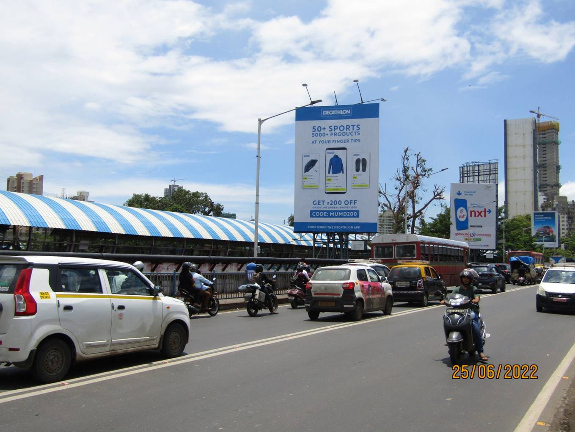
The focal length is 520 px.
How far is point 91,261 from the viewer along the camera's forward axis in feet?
26.0

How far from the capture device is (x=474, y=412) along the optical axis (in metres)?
6.10

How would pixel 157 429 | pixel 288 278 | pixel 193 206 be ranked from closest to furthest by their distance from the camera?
pixel 157 429 < pixel 288 278 < pixel 193 206

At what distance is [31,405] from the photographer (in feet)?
19.7

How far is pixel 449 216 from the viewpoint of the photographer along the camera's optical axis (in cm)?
7400

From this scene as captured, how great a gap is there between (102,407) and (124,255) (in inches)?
432

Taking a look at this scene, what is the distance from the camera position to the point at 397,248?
27.2 metres

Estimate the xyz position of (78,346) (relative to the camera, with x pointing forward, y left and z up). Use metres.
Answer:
(7.31, 2.92, -1.82)

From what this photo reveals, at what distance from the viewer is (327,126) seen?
34.6 metres

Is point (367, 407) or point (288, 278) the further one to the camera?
point (288, 278)

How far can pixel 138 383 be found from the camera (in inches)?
284

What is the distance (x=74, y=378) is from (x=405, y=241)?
21564 mm

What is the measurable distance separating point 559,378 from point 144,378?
245 inches

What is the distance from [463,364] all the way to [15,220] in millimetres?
22290

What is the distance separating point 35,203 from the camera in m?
27.2

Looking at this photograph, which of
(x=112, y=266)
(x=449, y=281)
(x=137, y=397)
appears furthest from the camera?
(x=449, y=281)

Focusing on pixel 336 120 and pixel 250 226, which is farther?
pixel 250 226

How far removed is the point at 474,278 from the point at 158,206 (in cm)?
6538

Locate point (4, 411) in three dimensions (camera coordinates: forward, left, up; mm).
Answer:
(5750, 3104, -2149)

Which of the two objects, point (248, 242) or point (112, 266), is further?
point (248, 242)

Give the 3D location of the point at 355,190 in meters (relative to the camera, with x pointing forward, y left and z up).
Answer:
(34.06, -4.40, 1.67)

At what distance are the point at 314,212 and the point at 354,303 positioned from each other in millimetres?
20268

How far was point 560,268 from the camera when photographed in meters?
19.2
